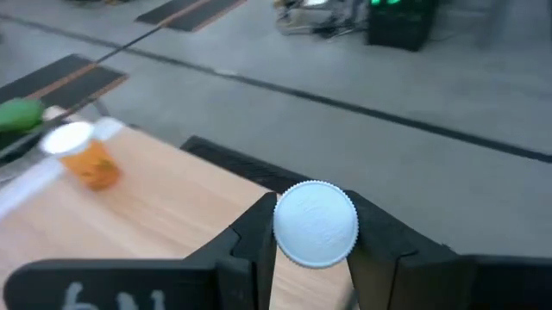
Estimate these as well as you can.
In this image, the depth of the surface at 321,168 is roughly 1.6 m.
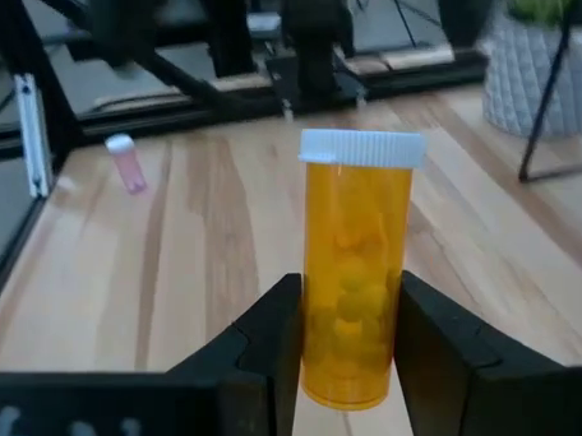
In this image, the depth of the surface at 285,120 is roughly 0.6 m.
